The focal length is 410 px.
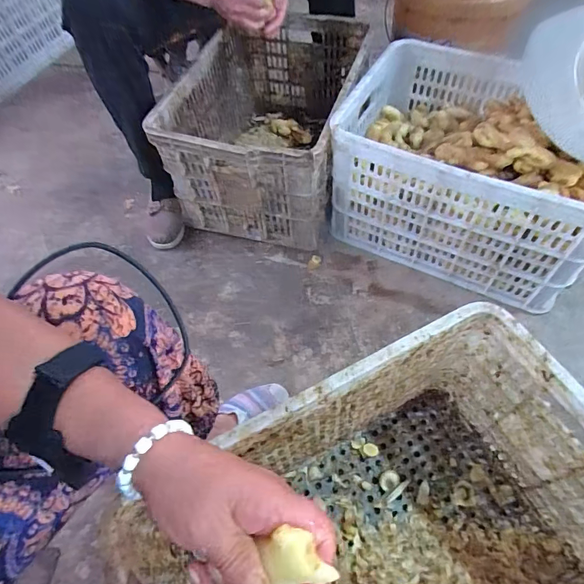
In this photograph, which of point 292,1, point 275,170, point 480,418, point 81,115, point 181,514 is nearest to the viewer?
point 181,514

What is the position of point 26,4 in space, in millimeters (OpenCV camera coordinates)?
(-807, -875, 1331)

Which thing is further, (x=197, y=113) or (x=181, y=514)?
(x=197, y=113)

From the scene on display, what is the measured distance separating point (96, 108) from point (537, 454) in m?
1.419

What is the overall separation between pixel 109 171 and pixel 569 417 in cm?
112.6

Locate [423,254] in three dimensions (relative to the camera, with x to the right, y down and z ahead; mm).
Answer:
(282, -79, 874)

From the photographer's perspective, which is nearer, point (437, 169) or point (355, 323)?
point (437, 169)

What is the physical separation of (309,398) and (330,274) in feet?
1.583

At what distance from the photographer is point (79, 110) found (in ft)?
4.288

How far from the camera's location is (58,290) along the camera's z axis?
346 mm

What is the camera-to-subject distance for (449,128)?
0.898m

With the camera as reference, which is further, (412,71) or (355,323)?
(412,71)

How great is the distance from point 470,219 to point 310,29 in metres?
0.665

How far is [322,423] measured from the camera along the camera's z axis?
554 millimetres

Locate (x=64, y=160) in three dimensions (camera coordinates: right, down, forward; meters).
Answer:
(-0.614, -0.354, 1.154)

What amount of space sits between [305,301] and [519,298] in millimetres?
438

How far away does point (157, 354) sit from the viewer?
1.317 feet

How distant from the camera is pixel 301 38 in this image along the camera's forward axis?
3.510ft

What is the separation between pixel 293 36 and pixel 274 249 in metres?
0.557

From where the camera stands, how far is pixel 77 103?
52.27 inches

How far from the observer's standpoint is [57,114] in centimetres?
128.2

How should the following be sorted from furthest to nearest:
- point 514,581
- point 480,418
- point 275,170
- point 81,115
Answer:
point 81,115 → point 275,170 → point 480,418 → point 514,581

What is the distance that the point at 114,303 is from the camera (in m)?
0.363
